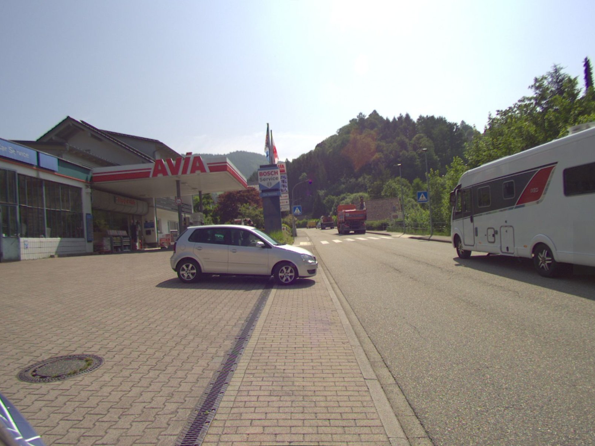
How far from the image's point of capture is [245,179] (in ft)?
93.7

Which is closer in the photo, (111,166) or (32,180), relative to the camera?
(32,180)

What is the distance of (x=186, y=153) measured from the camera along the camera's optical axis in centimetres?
2107

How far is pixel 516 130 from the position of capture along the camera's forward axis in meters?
17.7

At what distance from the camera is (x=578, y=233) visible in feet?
22.4

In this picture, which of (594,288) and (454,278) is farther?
(454,278)

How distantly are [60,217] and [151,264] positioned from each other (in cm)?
844

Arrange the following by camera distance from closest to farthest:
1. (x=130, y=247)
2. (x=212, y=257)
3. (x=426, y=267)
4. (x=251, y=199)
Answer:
(x=212, y=257), (x=426, y=267), (x=130, y=247), (x=251, y=199)

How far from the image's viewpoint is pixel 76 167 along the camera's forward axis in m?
20.0

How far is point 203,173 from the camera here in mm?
21062

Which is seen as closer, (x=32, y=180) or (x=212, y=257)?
(x=212, y=257)

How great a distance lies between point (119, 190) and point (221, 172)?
769cm

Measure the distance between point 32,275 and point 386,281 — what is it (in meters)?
9.64

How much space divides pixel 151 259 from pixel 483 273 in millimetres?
11993

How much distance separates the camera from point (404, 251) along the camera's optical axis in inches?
636

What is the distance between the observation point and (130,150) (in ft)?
93.0

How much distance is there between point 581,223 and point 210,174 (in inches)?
711

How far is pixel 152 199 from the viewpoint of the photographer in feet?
95.6

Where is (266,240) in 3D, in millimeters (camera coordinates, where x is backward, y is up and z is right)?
(-9382, -422, -785)

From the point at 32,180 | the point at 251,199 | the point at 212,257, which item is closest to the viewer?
the point at 212,257

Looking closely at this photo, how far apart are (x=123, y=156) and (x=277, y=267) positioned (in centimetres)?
2496

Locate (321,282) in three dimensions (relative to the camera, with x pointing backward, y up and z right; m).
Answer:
(-9.82, -1.54, 0.63)

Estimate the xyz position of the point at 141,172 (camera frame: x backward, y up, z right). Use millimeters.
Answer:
(-21134, 2810, -8873)
